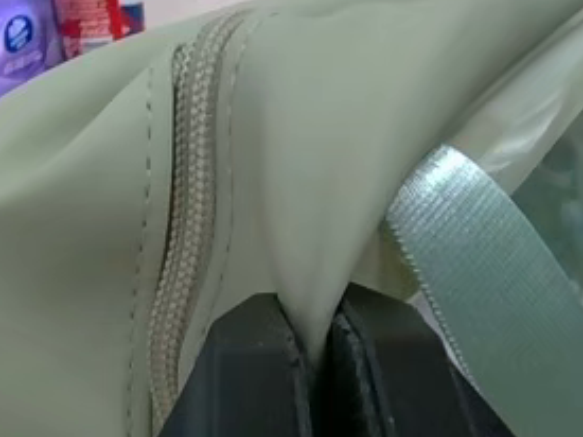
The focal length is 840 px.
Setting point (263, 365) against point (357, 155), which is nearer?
point (263, 365)

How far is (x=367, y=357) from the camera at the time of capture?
0.076 metres

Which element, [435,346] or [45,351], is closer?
[435,346]

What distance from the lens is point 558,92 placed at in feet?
0.438

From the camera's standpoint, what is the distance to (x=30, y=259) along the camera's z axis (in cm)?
11.2

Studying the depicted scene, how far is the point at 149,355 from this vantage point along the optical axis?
0.113m

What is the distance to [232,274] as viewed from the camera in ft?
0.347

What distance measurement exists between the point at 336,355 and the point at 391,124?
0.103 ft

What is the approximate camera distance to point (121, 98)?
110mm

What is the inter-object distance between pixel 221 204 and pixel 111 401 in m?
0.034

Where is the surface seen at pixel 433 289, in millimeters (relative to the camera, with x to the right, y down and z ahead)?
(18, 9, 111)

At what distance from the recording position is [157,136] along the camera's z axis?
106 millimetres

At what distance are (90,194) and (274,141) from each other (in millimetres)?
25

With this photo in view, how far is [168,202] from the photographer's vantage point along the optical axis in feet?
0.348

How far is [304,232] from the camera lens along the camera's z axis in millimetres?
97

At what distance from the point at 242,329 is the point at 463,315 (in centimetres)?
3.8

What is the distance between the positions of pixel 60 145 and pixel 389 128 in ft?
0.149

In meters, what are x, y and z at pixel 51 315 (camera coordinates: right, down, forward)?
(-0.033, 0.013, 0.113)

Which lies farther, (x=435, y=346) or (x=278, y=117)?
(x=278, y=117)

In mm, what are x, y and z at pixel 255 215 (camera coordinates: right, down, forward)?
(-5, 0, 103)
